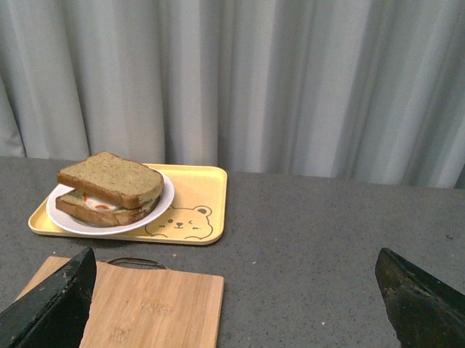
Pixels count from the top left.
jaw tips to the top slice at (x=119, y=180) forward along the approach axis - 379 millimetres
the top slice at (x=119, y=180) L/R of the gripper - Left
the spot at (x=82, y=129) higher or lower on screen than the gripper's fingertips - Higher
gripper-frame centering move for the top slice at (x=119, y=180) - 135 millimetres left, 195 millimetres down
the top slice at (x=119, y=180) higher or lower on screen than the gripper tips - Higher
